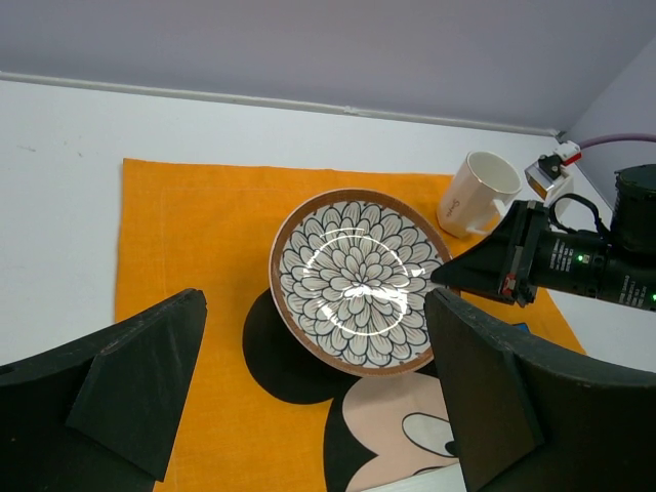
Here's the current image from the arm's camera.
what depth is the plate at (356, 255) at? That's 17.3 inches.
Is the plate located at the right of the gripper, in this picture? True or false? True
